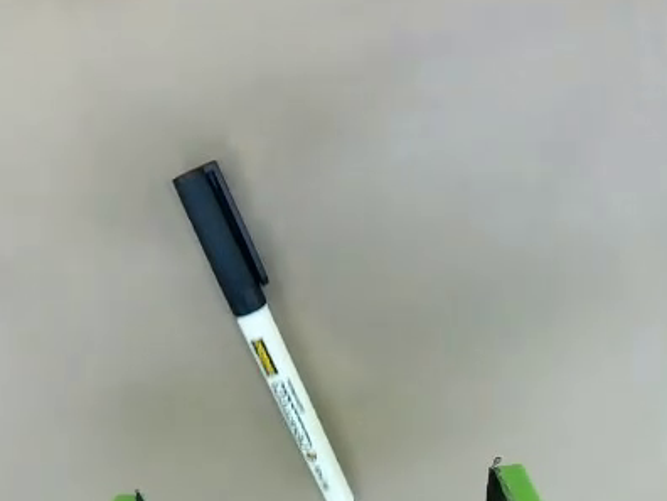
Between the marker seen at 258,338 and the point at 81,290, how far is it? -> 6.5 cm
